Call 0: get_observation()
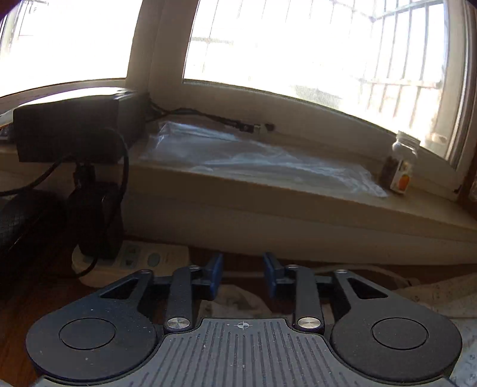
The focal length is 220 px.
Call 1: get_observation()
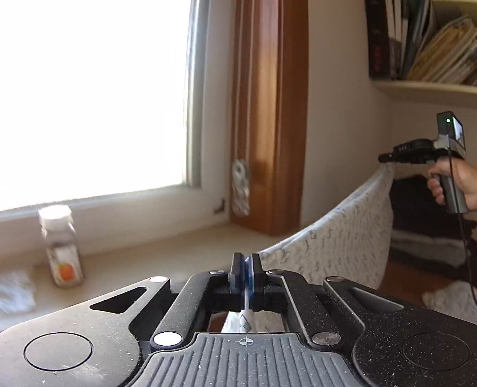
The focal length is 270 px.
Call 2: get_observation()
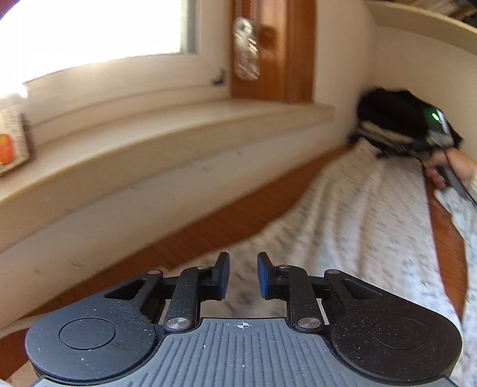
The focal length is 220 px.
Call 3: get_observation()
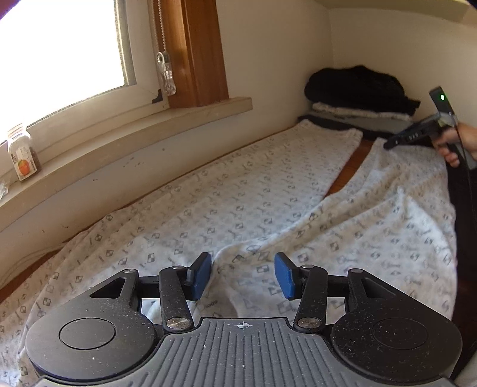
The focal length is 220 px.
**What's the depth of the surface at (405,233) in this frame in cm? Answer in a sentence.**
It's about 19.4 cm away.

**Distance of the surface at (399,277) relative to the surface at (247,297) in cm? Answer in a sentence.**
I'd say 13.6 cm.

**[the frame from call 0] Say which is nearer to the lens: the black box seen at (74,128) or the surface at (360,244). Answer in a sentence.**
Pretty sure it's the black box seen at (74,128).

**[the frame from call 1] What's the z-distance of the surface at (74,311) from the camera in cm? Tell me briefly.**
Looks like 6.2 cm.

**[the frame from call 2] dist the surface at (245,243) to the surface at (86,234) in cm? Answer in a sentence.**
I'd say 14.0 cm.

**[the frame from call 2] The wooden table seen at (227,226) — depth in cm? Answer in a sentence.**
Its depth is about 23.4 cm.

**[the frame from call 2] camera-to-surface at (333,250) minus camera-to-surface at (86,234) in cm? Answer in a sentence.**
I'd say 5.3 cm.

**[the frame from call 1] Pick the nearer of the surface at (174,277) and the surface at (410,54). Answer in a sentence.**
The surface at (174,277) is nearer.

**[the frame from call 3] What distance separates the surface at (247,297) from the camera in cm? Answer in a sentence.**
It's 13.8 cm away.

